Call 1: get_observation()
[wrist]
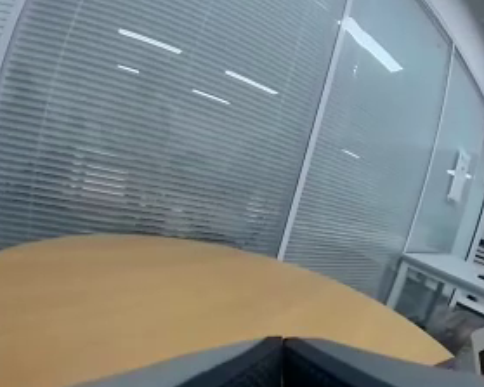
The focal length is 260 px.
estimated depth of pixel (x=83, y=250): 58.5 cm.
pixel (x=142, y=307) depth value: 42.5 cm.
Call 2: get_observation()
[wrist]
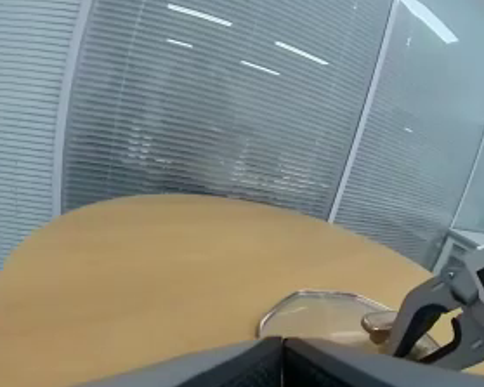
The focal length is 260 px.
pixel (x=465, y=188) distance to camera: 141.4 cm.
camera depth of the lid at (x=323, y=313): 38.6 cm.
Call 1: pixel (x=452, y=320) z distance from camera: 212.0 cm.
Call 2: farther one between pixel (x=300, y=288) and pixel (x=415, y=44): Pixel (x=415, y=44).
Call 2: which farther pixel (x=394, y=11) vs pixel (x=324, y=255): Pixel (x=394, y=11).
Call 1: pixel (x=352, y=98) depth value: 111.1 cm.
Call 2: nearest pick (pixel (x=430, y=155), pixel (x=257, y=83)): Pixel (x=257, y=83).
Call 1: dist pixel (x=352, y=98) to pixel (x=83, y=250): 118.4 cm.
